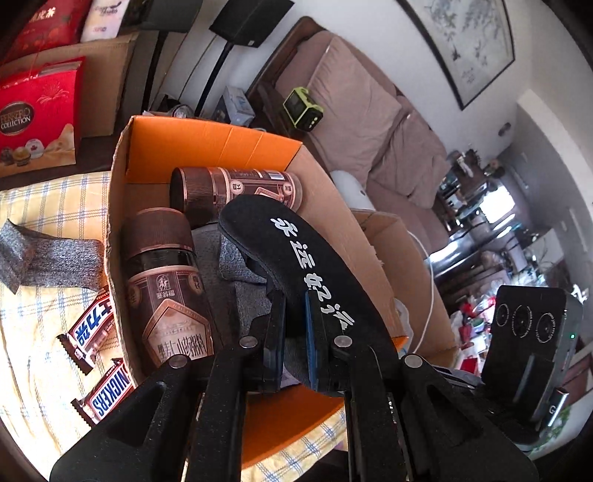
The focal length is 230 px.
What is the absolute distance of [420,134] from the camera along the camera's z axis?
115.7 cm

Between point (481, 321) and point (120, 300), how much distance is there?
1.711 m

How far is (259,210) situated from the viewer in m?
0.166

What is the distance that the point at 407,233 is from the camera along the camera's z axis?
46.8 centimetres

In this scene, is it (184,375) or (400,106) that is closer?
(184,375)

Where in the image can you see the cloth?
(45, 208)

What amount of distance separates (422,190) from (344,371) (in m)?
1.813

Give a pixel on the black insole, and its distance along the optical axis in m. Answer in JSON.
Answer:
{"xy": [297, 260], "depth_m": 0.138}

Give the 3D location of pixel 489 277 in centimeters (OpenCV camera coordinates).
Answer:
(158.4, 31.2, 134.2)

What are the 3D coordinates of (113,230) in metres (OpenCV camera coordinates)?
(-0.121, -0.006, 0.119)

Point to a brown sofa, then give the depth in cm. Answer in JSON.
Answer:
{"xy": [371, 122], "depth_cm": 85.8}

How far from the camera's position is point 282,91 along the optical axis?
0.754 metres

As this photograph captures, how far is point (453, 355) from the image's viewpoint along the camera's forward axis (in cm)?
33.9

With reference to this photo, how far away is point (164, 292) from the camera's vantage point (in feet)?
0.410

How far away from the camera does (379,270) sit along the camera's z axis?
0.257m

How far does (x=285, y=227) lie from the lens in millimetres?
157

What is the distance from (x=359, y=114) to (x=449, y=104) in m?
1.248

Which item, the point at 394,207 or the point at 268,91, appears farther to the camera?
the point at 394,207

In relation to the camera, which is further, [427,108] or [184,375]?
[427,108]

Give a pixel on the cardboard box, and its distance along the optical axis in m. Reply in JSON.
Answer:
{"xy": [208, 145], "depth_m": 0.239}

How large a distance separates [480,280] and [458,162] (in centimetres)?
142.6
